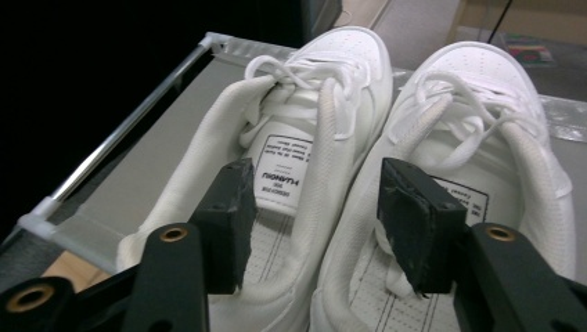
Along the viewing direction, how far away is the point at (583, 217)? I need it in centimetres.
21.0
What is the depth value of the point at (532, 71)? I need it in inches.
47.4
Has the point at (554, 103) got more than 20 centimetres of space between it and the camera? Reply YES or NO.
YES.
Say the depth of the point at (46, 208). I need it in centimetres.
24.1
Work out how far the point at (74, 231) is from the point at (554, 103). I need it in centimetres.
40.5
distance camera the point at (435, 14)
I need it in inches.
73.1
